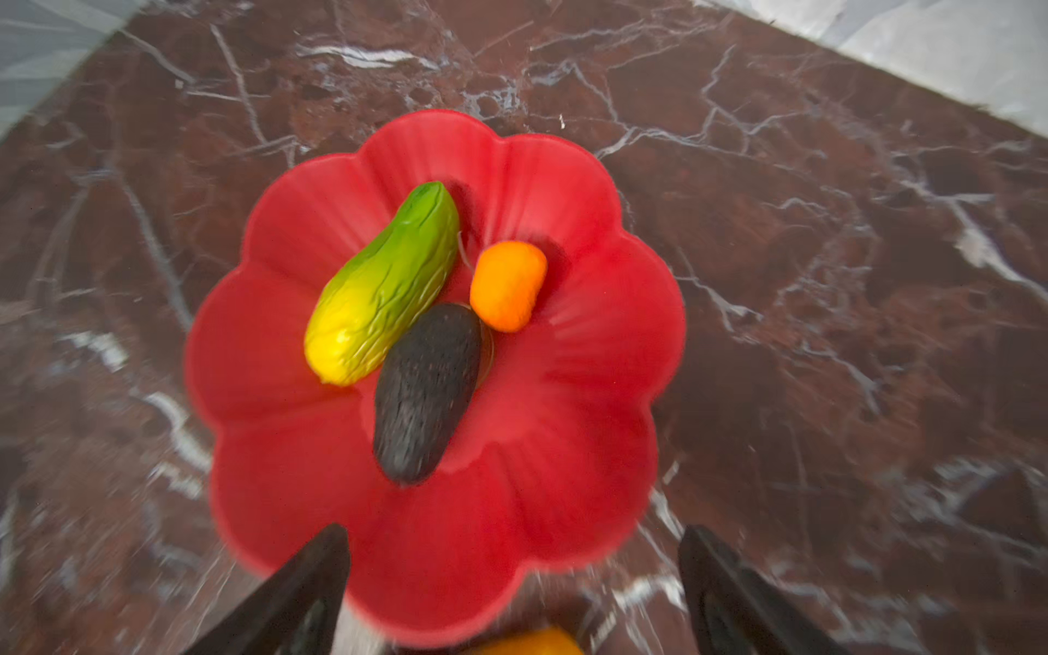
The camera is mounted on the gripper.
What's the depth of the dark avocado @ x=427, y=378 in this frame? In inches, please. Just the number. 7.3
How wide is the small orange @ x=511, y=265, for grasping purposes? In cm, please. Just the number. 3.7
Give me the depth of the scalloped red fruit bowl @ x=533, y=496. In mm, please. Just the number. 191
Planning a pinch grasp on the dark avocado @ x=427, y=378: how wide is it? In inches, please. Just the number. 1.9
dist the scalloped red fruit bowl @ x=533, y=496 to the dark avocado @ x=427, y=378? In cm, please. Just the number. 7.9
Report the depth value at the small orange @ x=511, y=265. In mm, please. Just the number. 203
